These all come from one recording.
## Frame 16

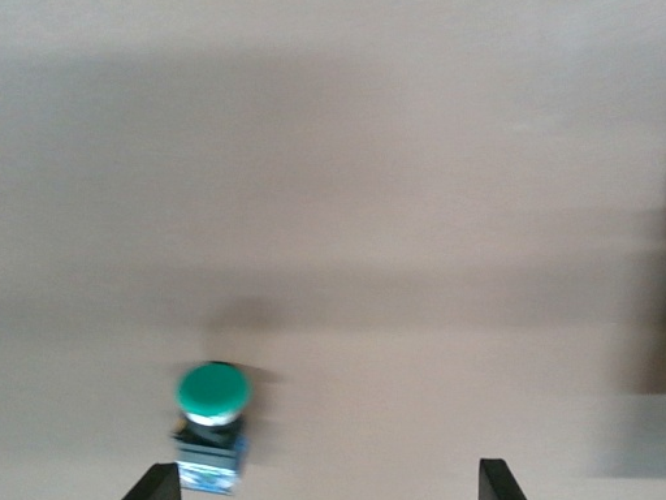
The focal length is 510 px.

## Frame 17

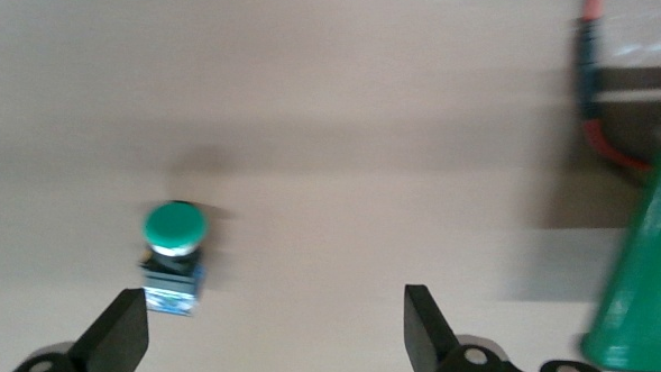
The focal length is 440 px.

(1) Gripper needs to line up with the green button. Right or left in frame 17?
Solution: left
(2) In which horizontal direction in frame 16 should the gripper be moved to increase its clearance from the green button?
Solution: right
